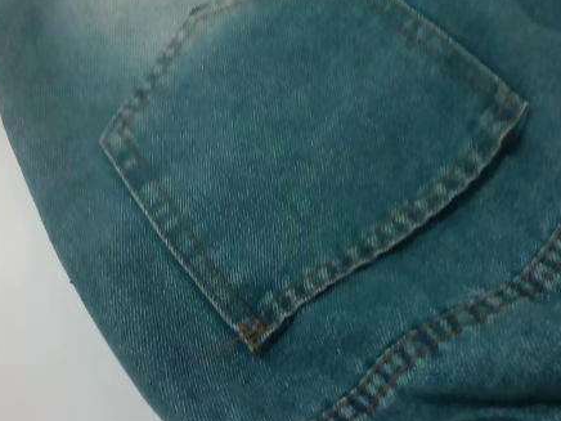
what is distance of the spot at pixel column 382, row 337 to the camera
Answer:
Depth: 23.8 centimetres.
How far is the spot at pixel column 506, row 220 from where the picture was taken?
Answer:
About 24.8 centimetres.
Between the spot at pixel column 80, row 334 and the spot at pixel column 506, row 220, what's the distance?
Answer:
It's about 14.9 centimetres.
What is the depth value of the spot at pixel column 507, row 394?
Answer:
Maybe 22.2 centimetres.
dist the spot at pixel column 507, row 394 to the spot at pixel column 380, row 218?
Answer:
7.1 centimetres or so.
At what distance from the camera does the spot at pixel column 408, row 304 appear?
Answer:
Depth: 24.2 centimetres.
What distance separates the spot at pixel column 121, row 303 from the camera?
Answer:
It's about 27.0 centimetres away.
